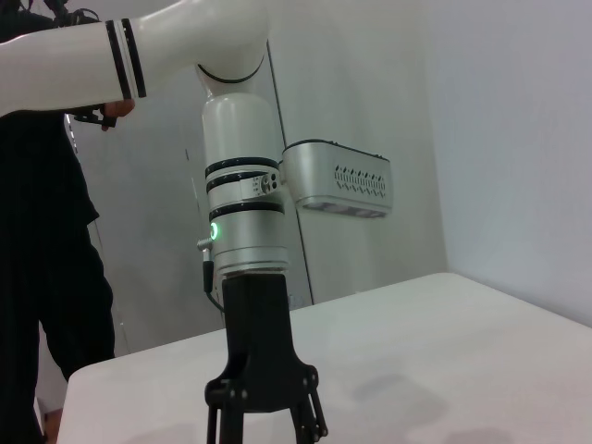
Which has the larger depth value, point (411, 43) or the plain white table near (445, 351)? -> point (411, 43)
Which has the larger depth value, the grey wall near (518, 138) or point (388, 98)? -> point (388, 98)
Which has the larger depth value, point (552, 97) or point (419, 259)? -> point (419, 259)
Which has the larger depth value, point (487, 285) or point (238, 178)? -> point (487, 285)
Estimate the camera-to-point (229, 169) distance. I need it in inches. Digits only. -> 16.6
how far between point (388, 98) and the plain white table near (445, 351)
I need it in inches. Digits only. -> 27.5
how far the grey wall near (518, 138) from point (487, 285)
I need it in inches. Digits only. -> 9.7
